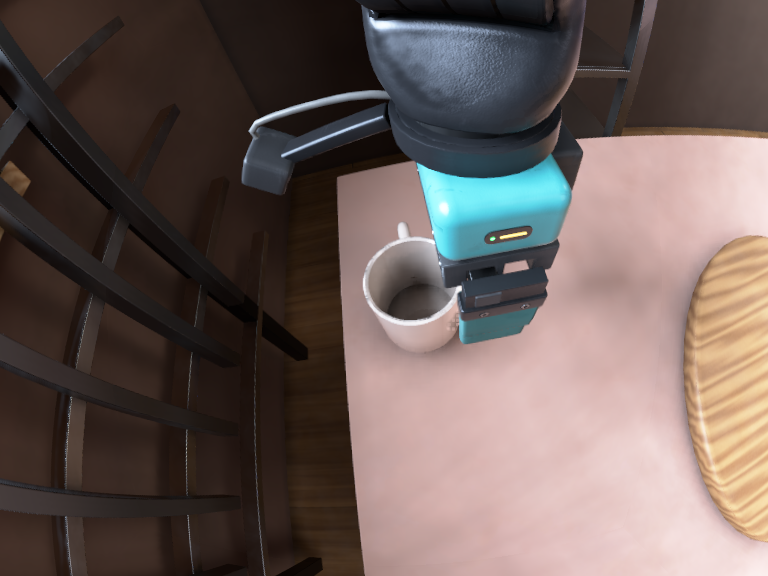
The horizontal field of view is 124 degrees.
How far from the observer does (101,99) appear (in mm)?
444

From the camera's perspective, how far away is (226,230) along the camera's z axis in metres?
0.91

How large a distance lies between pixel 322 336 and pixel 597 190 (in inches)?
37.61

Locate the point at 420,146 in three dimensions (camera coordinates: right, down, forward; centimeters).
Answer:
(1.3, -5.0, 11.7)

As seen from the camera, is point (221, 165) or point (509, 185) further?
point (221, 165)

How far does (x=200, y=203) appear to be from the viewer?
31.11 inches

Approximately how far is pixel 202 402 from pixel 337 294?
0.64 m

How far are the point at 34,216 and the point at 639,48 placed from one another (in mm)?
1113

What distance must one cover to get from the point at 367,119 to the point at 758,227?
1.896 feet

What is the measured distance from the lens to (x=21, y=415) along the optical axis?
0.26 meters

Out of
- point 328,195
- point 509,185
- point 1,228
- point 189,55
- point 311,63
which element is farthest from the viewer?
point 328,195

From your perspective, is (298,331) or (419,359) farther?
(298,331)

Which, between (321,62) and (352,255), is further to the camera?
(321,62)

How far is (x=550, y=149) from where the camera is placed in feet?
0.38

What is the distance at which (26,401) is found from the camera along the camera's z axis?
26.9cm

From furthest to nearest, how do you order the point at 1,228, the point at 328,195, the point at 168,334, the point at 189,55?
the point at 328,195, the point at 189,55, the point at 168,334, the point at 1,228

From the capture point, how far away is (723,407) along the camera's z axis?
0.682 ft

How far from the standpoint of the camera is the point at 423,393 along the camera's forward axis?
312mm

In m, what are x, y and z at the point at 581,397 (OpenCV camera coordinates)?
(0.181, 0.101, 0.279)

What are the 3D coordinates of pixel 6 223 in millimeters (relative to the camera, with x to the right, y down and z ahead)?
(-374, -64, 201)

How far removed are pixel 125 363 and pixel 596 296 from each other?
68.5 cm

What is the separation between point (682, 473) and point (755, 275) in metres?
0.24

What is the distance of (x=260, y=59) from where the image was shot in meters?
1.01
